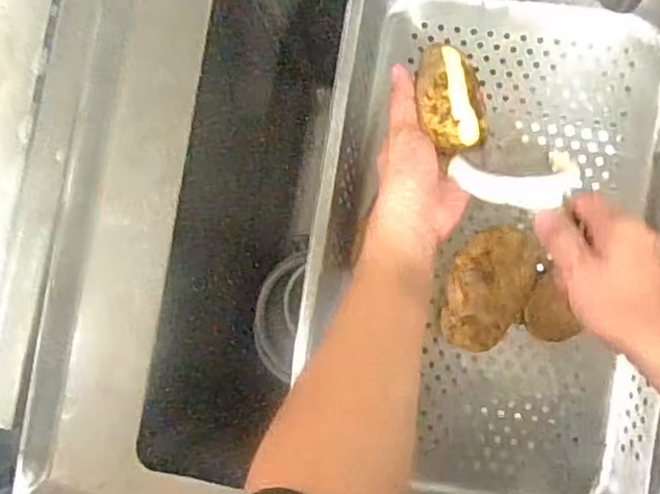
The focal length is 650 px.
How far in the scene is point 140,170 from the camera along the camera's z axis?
614mm

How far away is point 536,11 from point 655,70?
0.409ft

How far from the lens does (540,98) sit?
2.022ft

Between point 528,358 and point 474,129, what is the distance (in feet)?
0.755

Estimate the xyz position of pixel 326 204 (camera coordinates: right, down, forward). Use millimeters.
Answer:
(-3, -37, 571)

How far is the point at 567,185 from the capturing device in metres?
0.474

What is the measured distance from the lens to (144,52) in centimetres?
62.4

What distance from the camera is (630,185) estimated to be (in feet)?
1.941

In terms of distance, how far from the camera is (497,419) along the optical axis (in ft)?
1.997

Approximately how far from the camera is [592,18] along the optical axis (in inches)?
23.98

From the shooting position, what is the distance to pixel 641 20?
0.586m

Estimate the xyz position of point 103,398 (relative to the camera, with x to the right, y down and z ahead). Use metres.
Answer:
(-0.207, 0.139, 0.607)

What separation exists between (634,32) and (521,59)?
4.08 inches

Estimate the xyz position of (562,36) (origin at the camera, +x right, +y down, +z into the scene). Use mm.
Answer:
(224, -202, 615)

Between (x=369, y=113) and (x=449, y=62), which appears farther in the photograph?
(x=369, y=113)

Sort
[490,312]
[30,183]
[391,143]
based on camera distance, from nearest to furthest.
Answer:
[391,143] < [490,312] < [30,183]

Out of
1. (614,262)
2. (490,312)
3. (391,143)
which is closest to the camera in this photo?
(614,262)

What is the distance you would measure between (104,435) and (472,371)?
1.135ft

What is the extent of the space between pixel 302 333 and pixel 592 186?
0.305 m

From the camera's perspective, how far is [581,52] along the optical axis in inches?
23.93

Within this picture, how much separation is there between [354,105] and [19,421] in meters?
0.417

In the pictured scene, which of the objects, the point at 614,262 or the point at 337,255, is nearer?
the point at 614,262
